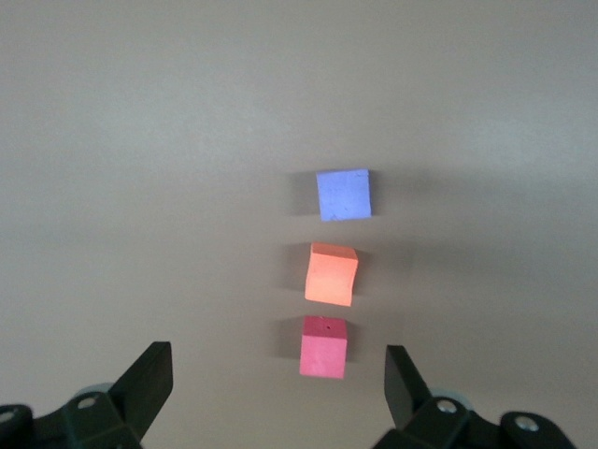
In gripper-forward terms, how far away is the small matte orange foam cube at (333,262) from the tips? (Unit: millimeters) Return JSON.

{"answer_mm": 297}

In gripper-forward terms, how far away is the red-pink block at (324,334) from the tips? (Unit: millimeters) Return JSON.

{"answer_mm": 317}

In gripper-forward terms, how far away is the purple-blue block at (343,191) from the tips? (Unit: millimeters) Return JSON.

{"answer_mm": 284}

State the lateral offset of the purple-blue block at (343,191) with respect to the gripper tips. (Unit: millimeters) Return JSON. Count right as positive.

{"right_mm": 60}

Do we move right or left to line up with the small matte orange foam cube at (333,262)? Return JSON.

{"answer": "right"}

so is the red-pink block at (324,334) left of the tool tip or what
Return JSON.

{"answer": false}

